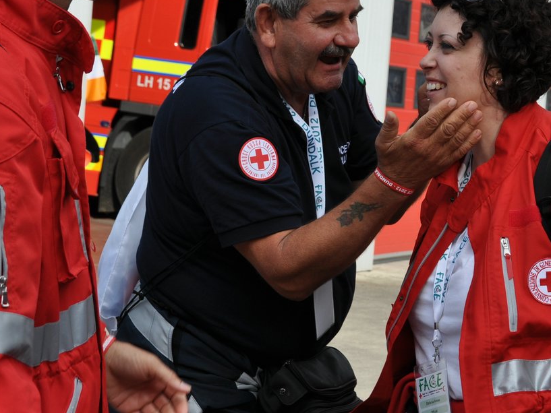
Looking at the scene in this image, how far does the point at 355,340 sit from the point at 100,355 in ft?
16.1

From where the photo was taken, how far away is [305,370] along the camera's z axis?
2514 millimetres

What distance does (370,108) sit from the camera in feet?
9.95

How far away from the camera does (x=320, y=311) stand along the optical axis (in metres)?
2.56

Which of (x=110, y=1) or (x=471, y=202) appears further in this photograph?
(x=110, y=1)

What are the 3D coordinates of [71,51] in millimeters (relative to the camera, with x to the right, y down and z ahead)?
(-388, -297, 1864)

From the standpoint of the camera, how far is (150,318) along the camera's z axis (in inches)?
101

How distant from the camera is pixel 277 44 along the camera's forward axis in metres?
2.53

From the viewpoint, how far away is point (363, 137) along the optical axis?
2924mm

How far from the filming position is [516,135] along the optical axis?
2449 mm

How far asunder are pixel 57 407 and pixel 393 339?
110 centimetres

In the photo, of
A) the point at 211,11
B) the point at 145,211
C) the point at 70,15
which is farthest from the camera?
the point at 211,11

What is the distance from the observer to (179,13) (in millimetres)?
11515

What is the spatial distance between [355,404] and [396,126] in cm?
84

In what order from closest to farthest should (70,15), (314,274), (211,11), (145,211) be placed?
1. (70,15)
2. (314,274)
3. (145,211)
4. (211,11)

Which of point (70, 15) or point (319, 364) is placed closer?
point (70, 15)

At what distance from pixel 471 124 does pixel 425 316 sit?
0.56 m

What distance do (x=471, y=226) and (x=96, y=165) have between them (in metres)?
10.3

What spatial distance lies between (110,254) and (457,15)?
117 centimetres

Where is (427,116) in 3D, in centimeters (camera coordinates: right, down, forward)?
(35, -21, 219)

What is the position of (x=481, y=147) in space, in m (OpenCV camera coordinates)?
(0.56, -0.16, 2.57)

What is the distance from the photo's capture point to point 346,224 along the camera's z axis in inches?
85.7
